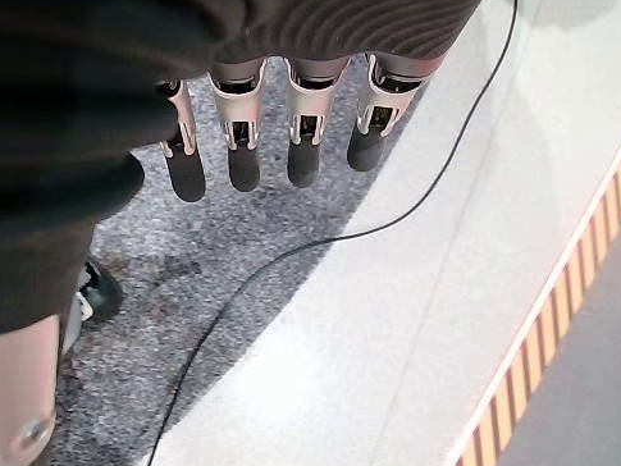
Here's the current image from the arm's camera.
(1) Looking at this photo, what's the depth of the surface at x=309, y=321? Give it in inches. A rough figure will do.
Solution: 24
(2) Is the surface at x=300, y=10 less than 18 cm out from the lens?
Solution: yes
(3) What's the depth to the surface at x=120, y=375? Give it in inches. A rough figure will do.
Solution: 19
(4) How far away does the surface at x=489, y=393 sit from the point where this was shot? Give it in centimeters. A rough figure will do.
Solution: 73
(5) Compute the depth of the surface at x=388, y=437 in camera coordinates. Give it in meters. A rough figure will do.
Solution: 0.64
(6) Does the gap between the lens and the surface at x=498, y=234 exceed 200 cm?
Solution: no
